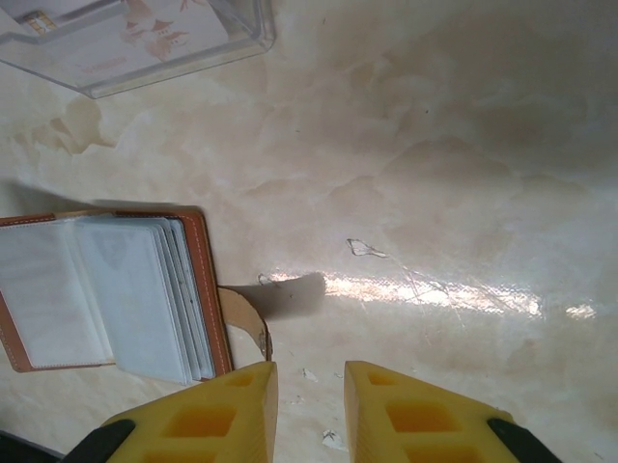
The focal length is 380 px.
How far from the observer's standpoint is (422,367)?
168 millimetres

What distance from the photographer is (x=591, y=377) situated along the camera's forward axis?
0.14 metres

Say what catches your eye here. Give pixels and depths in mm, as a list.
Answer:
- strap (246, 323): 194 mm

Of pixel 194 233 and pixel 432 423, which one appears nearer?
pixel 432 423

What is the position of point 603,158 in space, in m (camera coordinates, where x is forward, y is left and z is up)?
(0.118, -0.092, 0.024)

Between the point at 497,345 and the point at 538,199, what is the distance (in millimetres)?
61

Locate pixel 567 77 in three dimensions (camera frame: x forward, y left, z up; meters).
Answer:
(0.114, -0.078, 0.048)

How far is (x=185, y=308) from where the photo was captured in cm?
20.1

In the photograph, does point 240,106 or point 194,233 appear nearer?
point 240,106

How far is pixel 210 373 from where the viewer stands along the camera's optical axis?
0.702 ft

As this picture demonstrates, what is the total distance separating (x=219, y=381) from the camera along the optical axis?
0.08 meters

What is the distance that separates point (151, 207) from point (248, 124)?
0.08m

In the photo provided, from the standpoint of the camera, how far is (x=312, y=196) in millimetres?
161

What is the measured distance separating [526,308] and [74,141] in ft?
0.76

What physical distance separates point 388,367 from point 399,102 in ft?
0.38

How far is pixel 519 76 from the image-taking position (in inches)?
4.68

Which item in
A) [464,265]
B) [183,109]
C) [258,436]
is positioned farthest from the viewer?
[183,109]

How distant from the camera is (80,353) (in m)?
0.24
